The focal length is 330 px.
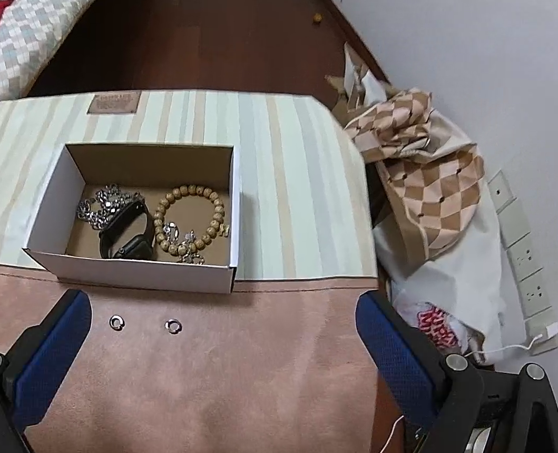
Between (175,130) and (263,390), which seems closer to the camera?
(263,390)

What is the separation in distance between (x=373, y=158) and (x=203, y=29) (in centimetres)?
115.3

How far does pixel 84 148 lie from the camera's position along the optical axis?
273 mm

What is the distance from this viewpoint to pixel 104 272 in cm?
24.3

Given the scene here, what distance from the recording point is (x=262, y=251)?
0.324 m

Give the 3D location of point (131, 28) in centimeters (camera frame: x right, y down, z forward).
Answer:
(-69.3, -97.7, 125.8)

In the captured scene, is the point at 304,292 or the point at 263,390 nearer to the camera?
the point at 263,390

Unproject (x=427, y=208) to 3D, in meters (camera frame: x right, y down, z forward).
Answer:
(0.343, -0.034, 0.690)

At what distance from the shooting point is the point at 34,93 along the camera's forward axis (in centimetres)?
95.9

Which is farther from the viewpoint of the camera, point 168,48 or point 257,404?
point 168,48

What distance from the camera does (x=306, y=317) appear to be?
0.300 m

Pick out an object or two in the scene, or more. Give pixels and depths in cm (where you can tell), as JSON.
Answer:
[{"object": "black watch band", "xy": [128, 235]}, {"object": "wooden bead bracelet", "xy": [194, 219]}, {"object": "dark wooden floor", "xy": [215, 32], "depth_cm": 129.6}, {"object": "white cardboard box", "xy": [141, 272], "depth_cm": 24.3}, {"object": "silver chain", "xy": [101, 206]}]

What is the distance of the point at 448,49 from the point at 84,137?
97.1cm

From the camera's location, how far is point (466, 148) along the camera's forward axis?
65.8cm

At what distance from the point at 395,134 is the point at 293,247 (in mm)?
502

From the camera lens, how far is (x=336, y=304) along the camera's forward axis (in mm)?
311

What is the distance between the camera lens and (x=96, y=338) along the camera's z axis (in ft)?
0.825

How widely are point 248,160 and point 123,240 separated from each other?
17.0cm
